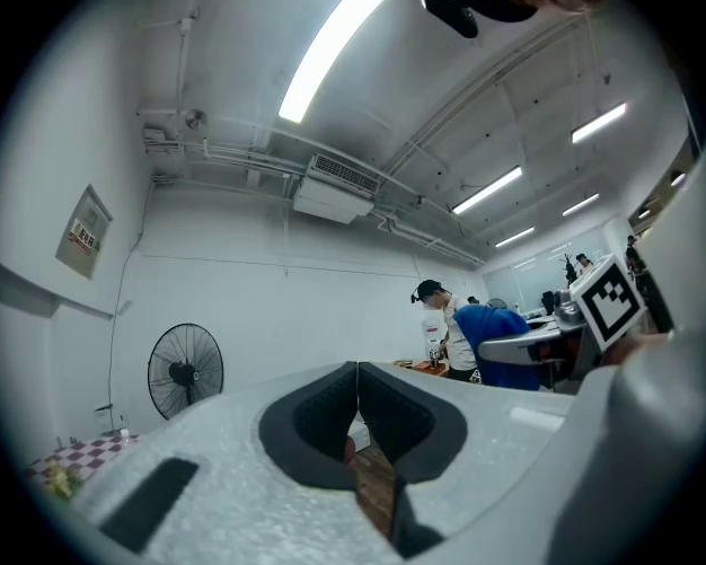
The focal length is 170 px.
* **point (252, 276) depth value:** 170 centimeters.
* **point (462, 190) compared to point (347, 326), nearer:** Point (347, 326).
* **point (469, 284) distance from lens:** 513 centimeters.
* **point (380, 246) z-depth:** 303 centimeters.
